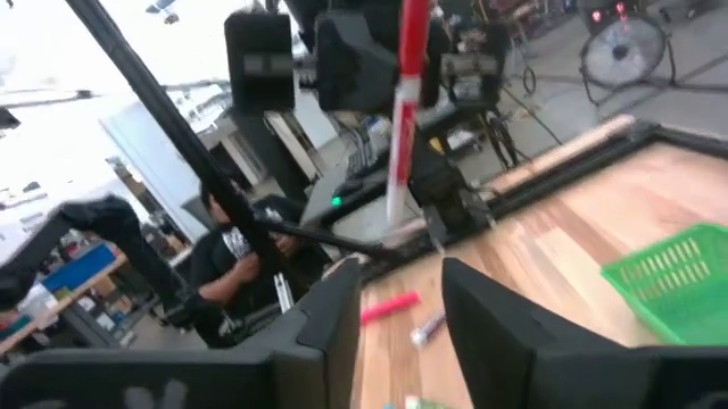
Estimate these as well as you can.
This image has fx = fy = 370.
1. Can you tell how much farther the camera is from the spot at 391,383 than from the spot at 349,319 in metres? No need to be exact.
about 0.4 m
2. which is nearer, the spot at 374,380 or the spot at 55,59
the spot at 374,380
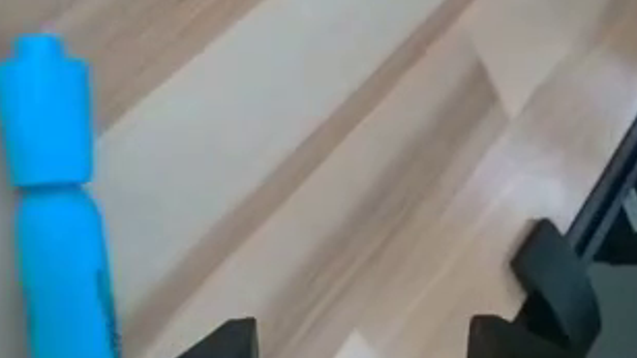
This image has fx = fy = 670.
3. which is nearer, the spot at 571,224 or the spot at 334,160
the spot at 334,160
